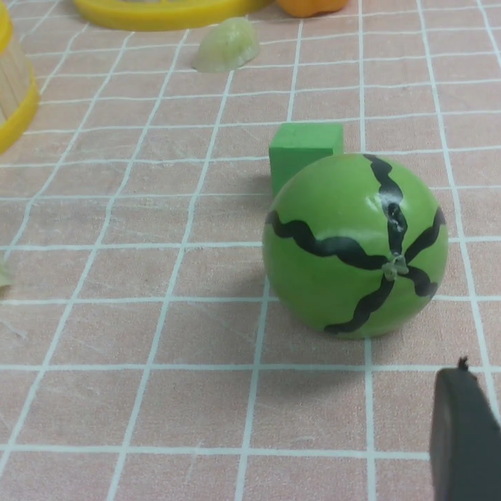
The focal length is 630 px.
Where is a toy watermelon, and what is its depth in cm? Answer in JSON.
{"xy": [355, 225], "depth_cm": 23.4}
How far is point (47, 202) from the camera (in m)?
0.381
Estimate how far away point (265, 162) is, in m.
0.390
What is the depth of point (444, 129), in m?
0.396
